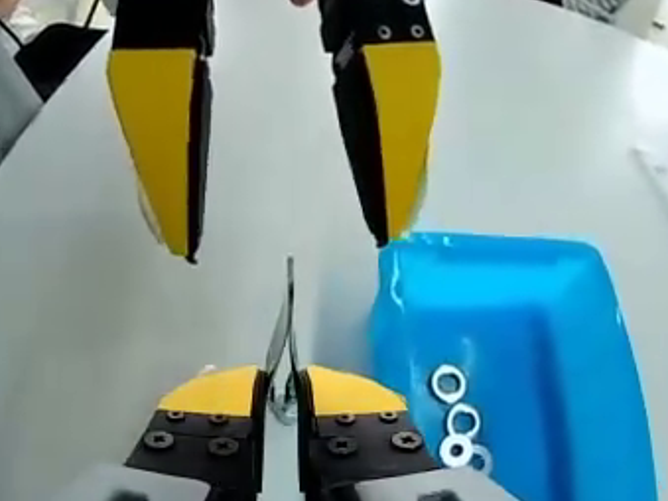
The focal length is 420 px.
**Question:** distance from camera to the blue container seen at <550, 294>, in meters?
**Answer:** 0.211

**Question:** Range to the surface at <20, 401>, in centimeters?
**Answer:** 15.0

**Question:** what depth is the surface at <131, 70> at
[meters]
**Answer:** 0.078

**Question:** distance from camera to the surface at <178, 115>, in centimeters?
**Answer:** 8.2

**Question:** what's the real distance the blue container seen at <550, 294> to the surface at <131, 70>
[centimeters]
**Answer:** 22.3

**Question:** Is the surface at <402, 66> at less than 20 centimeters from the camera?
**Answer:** Yes

